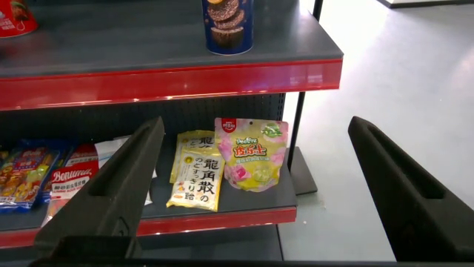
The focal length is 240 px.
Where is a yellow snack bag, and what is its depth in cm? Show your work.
Position in the image: (198, 172)
Edge pixels: (177, 175), (220, 182)
Span in pixels = √((220 - 177)² + (182 - 175)²) = 44 px
True span ≈ 12.1 cm
Depth = focal length × true span / span in pixels = 240 × 12.1 / 44 = 66.0 cm
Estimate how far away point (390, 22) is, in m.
2.574
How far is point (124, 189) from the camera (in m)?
0.083
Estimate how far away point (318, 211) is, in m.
1.192
